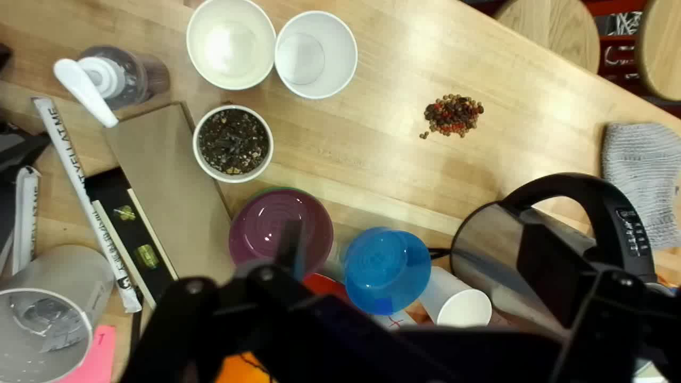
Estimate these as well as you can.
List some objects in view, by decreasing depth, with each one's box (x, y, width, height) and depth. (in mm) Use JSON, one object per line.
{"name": "round wooden stool", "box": [495, 0, 105, 73], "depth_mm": 888}
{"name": "gray knit fabric", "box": [602, 123, 79, 126], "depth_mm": 634}
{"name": "blue plastic bowl", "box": [344, 227, 87, 88], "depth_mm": 558}
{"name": "peppercorn pile", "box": [419, 94, 65, 45], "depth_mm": 521}
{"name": "white paper cup", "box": [419, 267, 73, 60], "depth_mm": 500}
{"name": "purple bowl", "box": [229, 188, 105, 87], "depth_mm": 482}
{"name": "brown cardboard box", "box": [105, 104, 130, 180], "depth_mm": 449}
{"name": "white paper cup", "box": [275, 11, 83, 88], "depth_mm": 448}
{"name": "white bowl", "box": [186, 0, 90, 90], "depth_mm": 418}
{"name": "white bowl", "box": [193, 105, 81, 78], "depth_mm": 409}
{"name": "white paper cup", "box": [0, 245, 114, 138], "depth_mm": 399}

